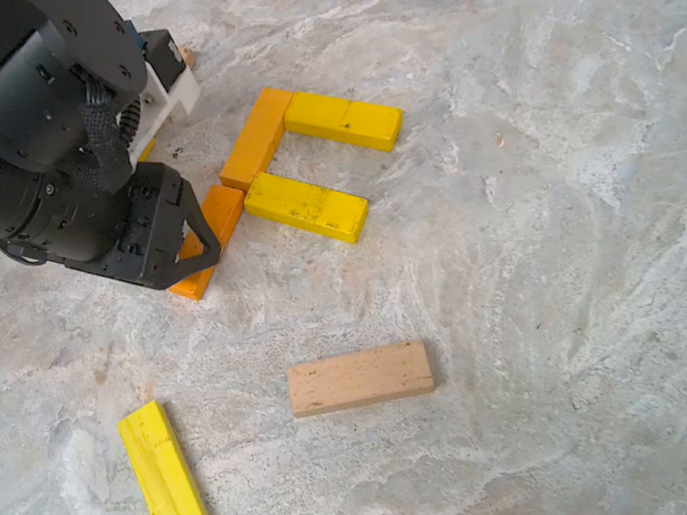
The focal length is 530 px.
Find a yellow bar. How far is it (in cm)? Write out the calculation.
Position in the image: (333, 118)
Endpoints: (286, 109), (399, 131)
Apparent size = sqrt((399 - 286)^2 + (131 - 109)^2) = 115 px
Actual size ≈ 9.4 cm
Distance from the camera = focal length * actual size / apparent size = 530 * 9.4 / 115 = 43.3 cm
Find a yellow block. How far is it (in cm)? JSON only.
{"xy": [174, 501], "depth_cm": 32.9}
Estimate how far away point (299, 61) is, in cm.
47.8
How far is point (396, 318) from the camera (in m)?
0.362
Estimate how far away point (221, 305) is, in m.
0.392
